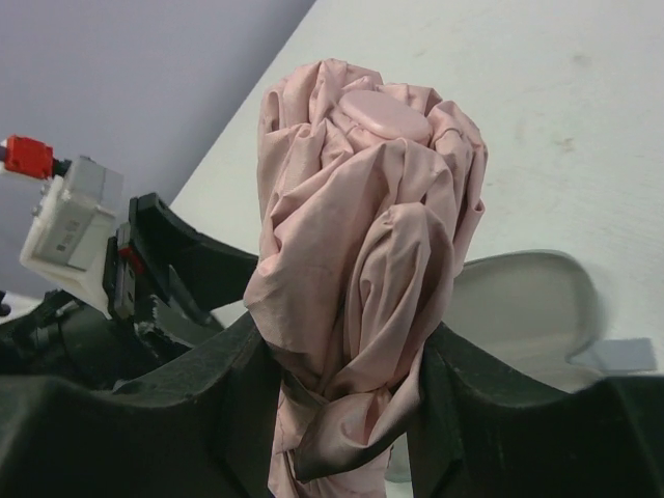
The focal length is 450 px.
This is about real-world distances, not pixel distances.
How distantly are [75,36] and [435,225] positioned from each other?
2.309 ft

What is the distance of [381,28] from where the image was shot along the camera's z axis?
62.1cm

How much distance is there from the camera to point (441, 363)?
0.285 feet

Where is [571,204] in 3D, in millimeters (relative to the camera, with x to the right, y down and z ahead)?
(203, -37, 372)

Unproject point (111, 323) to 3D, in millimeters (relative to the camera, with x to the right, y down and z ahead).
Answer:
(-120, 41, 250)

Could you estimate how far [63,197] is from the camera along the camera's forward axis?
0.20 meters

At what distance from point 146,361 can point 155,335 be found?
0.144ft

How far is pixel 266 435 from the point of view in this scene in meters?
0.10

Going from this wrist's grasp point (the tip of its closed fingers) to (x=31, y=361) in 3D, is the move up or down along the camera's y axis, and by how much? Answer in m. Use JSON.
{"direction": "down", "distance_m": 0.045}

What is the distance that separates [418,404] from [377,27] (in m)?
0.64

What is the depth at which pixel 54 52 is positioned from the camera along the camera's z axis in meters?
0.61

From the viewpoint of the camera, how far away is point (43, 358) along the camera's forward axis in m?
0.26

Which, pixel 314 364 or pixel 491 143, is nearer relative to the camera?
pixel 314 364

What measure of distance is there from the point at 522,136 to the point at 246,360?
1.356 ft

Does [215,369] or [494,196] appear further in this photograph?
[494,196]

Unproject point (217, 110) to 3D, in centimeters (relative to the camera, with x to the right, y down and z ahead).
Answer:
(-19.6, -23.8, 78.1)

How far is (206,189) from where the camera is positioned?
706 millimetres

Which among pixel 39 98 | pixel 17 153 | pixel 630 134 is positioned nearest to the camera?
pixel 17 153

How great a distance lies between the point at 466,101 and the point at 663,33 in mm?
182

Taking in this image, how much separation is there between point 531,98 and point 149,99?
22.01 inches

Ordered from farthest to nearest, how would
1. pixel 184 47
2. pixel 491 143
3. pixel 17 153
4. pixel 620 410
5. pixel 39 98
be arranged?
1. pixel 184 47
2. pixel 39 98
3. pixel 491 143
4. pixel 17 153
5. pixel 620 410

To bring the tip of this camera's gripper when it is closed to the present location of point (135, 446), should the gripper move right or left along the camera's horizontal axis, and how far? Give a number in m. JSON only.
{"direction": "left", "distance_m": 0.023}

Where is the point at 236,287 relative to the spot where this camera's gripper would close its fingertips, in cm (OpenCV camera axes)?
(-7.5, 1.2, 19.6)

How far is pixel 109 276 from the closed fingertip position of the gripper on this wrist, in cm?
15.4

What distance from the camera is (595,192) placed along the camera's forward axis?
36.5 cm

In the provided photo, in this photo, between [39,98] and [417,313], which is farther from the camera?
[39,98]

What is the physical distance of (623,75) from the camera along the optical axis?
391 mm
